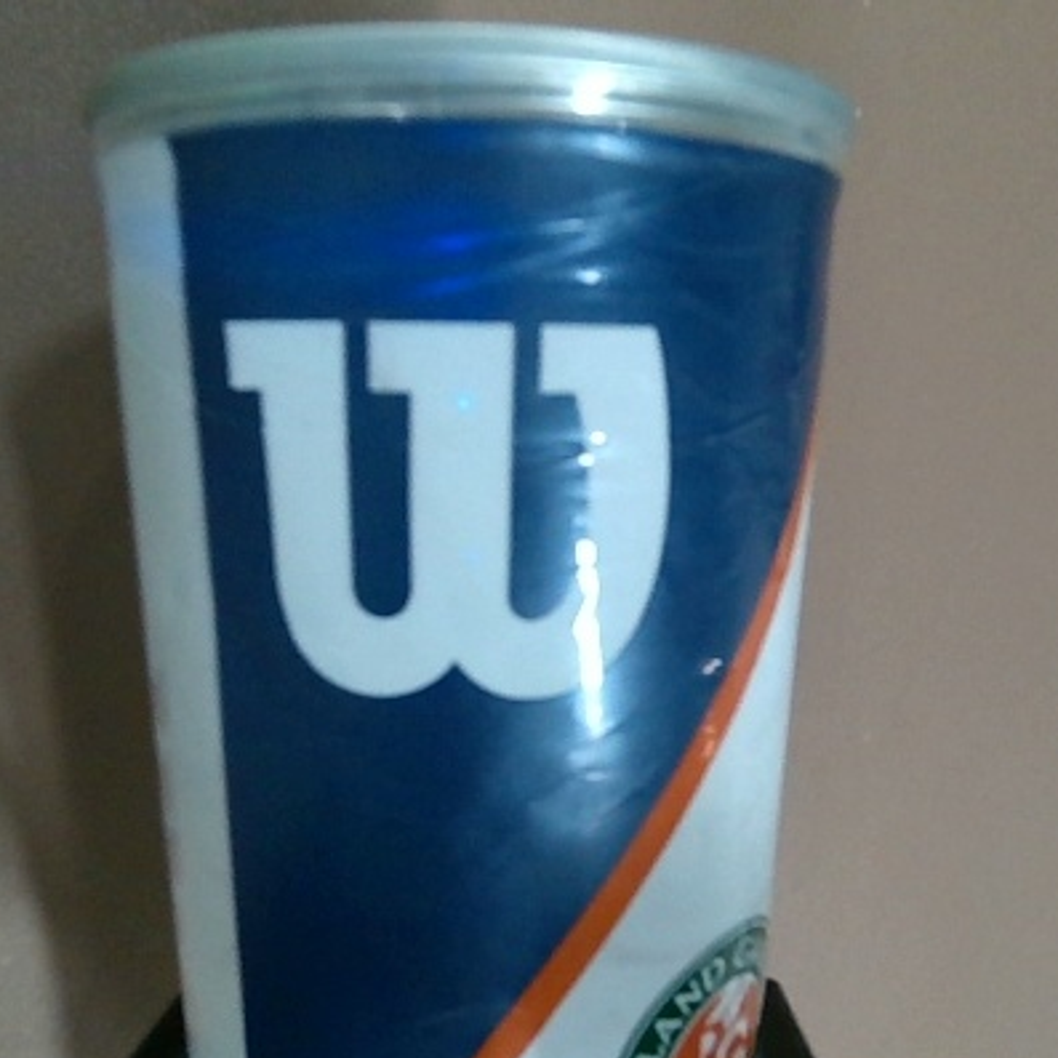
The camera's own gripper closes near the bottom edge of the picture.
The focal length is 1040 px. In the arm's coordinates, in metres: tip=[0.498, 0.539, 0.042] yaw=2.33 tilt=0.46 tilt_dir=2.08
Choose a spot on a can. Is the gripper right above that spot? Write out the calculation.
Can: pixel (470, 291)
Where the gripper would land: (390, 898)
Gap right in the image ≈ -0.023 m (as if seen from straight overhead; perspective puts the point's pixel right of the landing spot)
Gap up in the image ≈ 0.104 m
Image right, in the arm's axes = (cos(yaw), sin(yaw)) = (cos(2.33), sin(2.33)) = (-0.688, 0.725)
Image up, in the arm's axes = (-sin(yaw), cos(yaw)) = (-0.725, -0.688)
Move = gap right × image right + gap up × image up = -0.023 × (-0.688, 0.725) + 0.104 × (-0.725, -0.688) = (-0.060, -0.088) m
Goal = tip + move = (0.498, 0.539) + (-0.060, -0.088) = (0.438, 0.451) m
Length of the move = √((-0.060)² + (-0.088)²) = 0.107 m
Lined up (within 0.02 m)? 0.107 ≥ 0.02, so no
